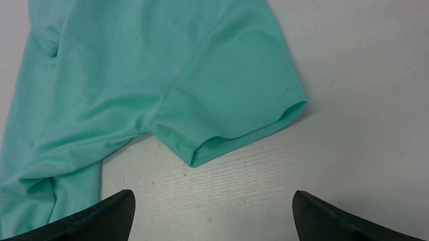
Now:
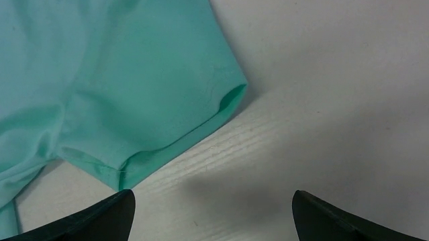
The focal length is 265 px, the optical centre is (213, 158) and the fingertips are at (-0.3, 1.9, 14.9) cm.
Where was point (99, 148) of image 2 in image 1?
[187, 129]
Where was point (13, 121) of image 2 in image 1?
[117, 102]
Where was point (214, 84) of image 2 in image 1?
[282, 99]
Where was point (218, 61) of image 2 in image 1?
[288, 83]
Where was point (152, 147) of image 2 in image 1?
[225, 136]
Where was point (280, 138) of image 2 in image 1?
[320, 147]
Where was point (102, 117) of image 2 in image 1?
[191, 108]
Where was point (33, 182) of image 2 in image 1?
[121, 149]
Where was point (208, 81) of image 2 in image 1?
[277, 96]
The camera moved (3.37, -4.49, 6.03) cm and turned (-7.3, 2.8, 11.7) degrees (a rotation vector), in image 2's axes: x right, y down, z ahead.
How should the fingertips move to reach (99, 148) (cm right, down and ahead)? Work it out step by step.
Match in image 1: (187, 129)
Lens distortion: small
Corrected for the turn = (187, 129) rotated by (7.3, -2.8, -11.7) degrees = (164, 102)
Parallax in x = 164 - 99 = 65 px
Pixels from centre = 164 - 213 = -49 px
Depth = (focal length * move right - pixels from centre * move ahead) / parallax = (265 * 3.37 - (-49) * 6.03) / 65 = (893.05 - (-295.47)) / 65 = 1188.52 / 65 = 18.3 cm
Right of the camera = (x - centre x) * depth / focal length = (99 - 213) * 18.3 / 265 = -7.9 cm
Down from the camera = (y - centre y) * depth / focal length = (148 - 158) * 18.3 / 265 = -0.7 cm
Offset = (right, down, depth) - fingertips = (-7.9, -0.7, 18.3) - (-0.3, 1.9, 14.9) = (-7.6, -2.6, 3.4) cm
Would closing now pinch that exact spot? no
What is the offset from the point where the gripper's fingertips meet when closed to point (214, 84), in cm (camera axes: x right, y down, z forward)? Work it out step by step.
Match in image 1: (282, 99)
Lens distortion: small
Corrected for the turn = (282, 99) rotated by (7.3, -2.8, -11.7) degrees = (254, 51)
Parallax in x = 254 - 214 = 40 px
Pixels from centre = 254 - 213 = 41 px
Depth = (focal length * move right - pixels from centre * move ahead) / parallax = (265 * 3.37 - 41 * 6.03) / 40 = (893.05 - 247.23) / 40 = 645.82 / 40 = 16.1 cm
Right of the camera = (x - centre x) * depth / focal length = (214 - 213) * 16.1 / 265 = 0.1 cm
Down from the camera = (y - centre y) * depth / focal length = (84 - 158) * 16.1 / 265 = -4.5 cm
Offset = (right, down, depth) - fingertips = (0.1, -4.5, 16.1) - (-0.3, 1.9, 14.9) = (0.4, -6.4, 1.2) cm
Would closing now pinch that exact spot? no
